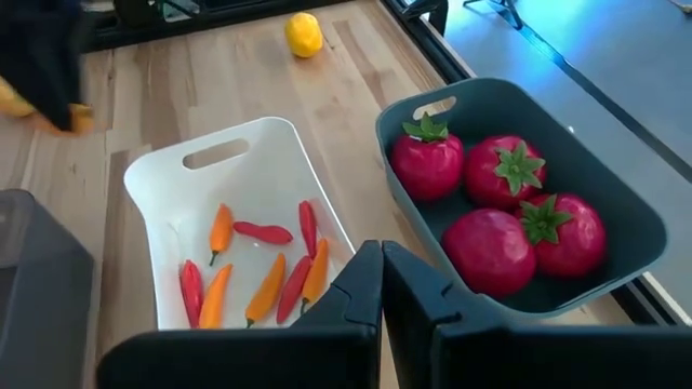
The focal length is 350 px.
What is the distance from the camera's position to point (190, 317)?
274mm

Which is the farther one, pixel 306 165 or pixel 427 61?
pixel 427 61

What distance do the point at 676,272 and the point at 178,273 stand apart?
161.0cm

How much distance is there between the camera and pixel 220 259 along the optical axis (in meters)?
0.31

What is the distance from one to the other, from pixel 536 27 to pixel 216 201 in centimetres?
243.1

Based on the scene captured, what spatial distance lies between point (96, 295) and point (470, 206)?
0.34m

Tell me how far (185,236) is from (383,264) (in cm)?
28.5

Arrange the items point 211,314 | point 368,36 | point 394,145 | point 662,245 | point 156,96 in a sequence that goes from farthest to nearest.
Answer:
point 368,36
point 156,96
point 394,145
point 211,314
point 662,245

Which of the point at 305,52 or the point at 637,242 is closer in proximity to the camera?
the point at 637,242

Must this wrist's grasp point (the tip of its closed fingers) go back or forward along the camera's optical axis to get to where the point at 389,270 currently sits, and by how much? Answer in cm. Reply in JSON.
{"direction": "back", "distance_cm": 2.3}

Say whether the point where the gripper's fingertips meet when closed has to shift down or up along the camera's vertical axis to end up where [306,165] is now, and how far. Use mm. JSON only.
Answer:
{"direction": "up", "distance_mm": 42}

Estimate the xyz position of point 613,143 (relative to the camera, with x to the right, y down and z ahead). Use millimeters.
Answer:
(1189, -236, 1579)

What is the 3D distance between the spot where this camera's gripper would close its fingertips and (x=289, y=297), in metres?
0.19

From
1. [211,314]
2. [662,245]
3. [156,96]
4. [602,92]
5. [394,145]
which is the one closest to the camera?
[662,245]

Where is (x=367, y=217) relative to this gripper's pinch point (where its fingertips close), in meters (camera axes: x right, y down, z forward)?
(0.004, 0.003, 0.227)

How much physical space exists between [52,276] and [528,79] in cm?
208.2

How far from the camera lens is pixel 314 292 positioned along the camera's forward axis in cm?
28.3

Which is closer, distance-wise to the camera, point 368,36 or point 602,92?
point 368,36

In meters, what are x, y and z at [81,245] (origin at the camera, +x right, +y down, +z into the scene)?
(-0.234, 0.044, 0.300)

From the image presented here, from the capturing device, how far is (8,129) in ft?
1.36

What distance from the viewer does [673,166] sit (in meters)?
1.49

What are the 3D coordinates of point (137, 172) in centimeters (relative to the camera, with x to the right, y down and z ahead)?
(-16.9, -1.8, 27.4)

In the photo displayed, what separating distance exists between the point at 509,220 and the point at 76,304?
0.34 meters

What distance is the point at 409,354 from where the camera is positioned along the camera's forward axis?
75mm

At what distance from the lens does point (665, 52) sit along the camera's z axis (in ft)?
6.45

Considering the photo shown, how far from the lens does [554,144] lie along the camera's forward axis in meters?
0.30

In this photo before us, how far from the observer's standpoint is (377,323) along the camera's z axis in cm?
6.0
